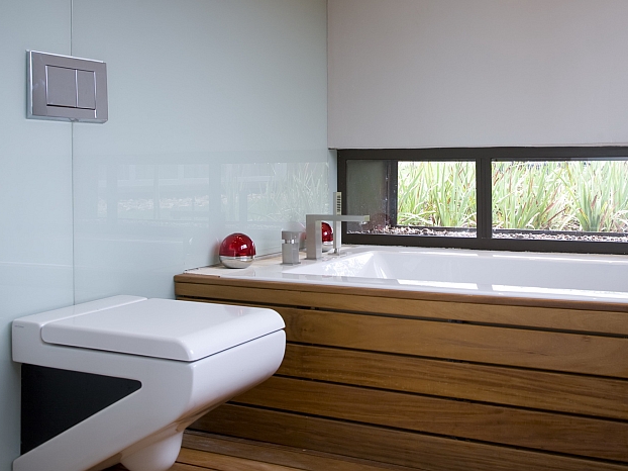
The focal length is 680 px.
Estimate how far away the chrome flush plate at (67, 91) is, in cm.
205.9
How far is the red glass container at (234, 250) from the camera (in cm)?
264.8
